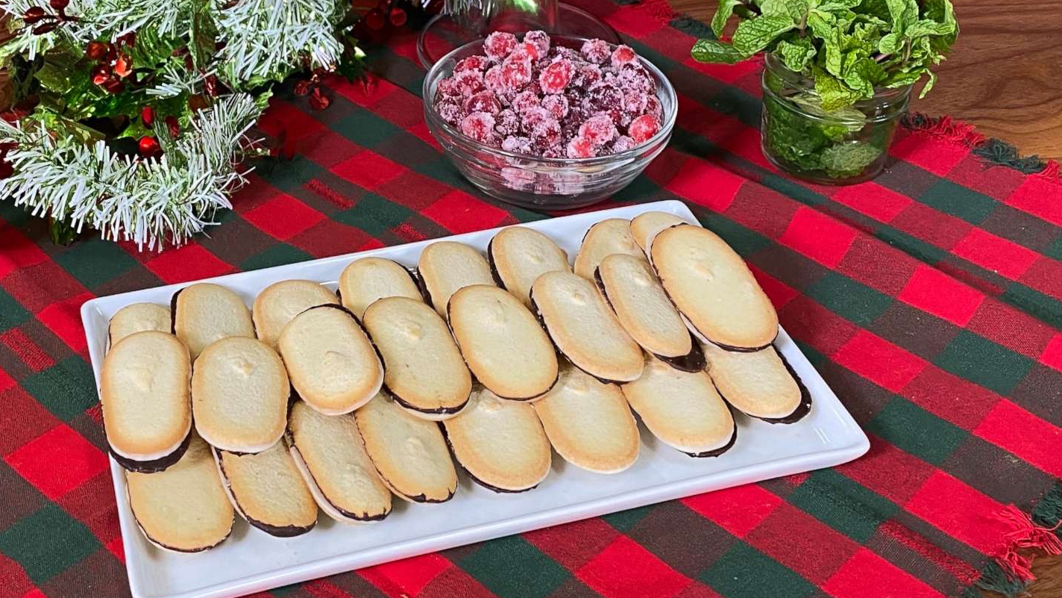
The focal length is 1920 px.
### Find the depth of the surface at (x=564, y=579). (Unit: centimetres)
approx. 74.4cm

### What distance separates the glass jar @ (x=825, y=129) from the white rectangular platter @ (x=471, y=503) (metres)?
approx. 0.292m

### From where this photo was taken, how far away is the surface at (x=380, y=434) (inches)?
approx. 29.9in

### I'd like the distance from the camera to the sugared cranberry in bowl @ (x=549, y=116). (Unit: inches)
approx. 36.2in

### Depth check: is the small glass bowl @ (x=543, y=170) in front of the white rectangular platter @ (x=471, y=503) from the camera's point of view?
nope

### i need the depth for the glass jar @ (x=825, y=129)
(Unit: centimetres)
approx. 93.4cm

